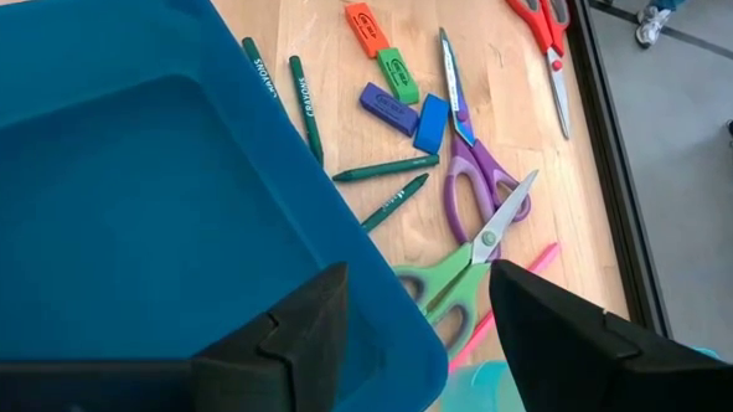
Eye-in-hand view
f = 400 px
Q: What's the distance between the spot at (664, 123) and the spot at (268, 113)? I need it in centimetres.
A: roughly 225.8 cm
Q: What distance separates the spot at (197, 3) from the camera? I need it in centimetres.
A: I'd estimate 22.1 cm.
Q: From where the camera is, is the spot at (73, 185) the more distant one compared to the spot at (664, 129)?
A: no
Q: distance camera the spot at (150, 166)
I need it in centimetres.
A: The camera is 23.9 cm from the spot at (150, 166).
